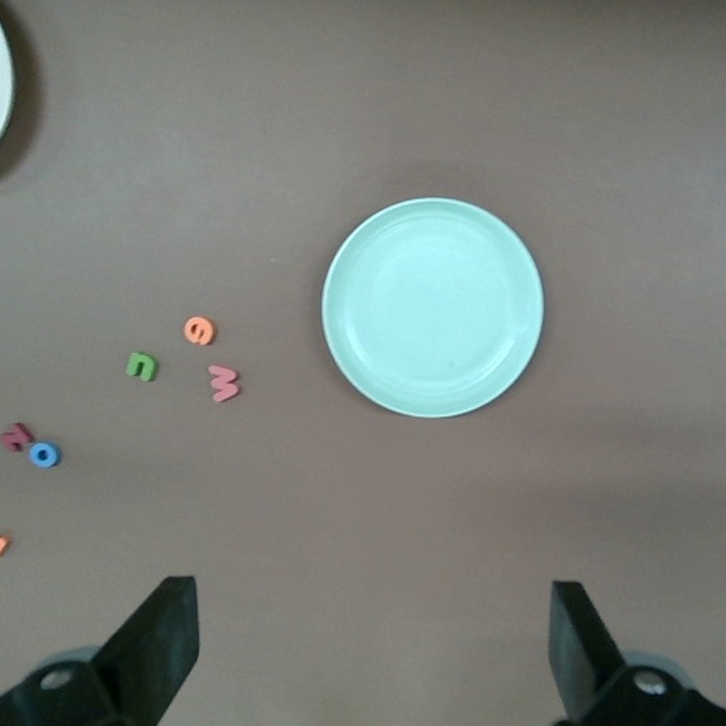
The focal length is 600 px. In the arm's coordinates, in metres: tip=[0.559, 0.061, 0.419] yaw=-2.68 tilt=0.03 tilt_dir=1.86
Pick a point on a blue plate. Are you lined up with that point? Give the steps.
Blue plate: pixel (434, 288)
Going straight down, the gripper lands at: (405, 377)
Gap right in the image ~ 0.029 m
Gap up in the image ~ 0.084 m
Image right, in the arm's axes = (cos(yaw), sin(yaw)) = (cos(-2.68), sin(-2.68)) = (-0.895, -0.445)
Image up, in the arm's axes = (-sin(yaw), cos(yaw)) = (0.445, -0.895)
Move = gap right * image right + gap up * image up = 0.029 * (-0.895, -0.445) + 0.084 * (0.445, -0.895) = (0.011, -0.088) m
Goal = tip + move = (0.559, 0.061) + (0.011, -0.088) = (0.570, -0.027) m
Length of the move = sqrt(0.011**2 + (-0.088)**2) = 0.089 m
Lined up (within 0.02 m)? 0.089 >= 0.02, so no
